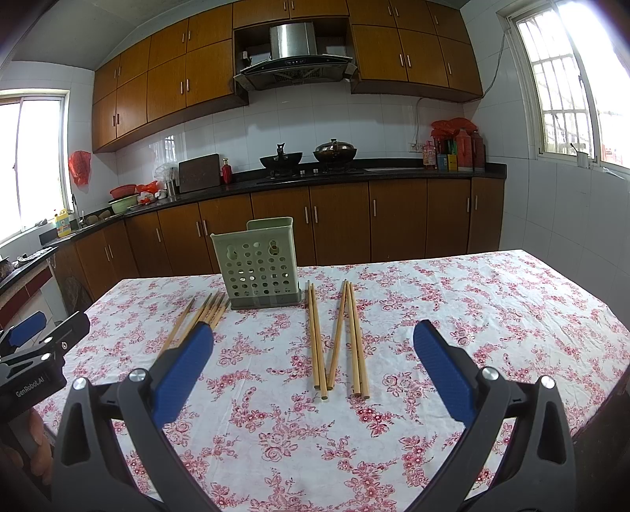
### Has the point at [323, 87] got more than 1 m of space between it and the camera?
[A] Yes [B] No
[A]

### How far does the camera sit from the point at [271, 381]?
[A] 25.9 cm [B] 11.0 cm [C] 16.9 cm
[A]

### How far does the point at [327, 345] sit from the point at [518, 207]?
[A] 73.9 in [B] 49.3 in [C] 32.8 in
[A]

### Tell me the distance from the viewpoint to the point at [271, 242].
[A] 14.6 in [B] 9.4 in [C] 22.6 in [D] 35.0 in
[A]

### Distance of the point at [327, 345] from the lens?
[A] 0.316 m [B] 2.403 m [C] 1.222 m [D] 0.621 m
[A]

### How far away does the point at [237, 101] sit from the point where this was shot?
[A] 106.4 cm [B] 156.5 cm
[B]

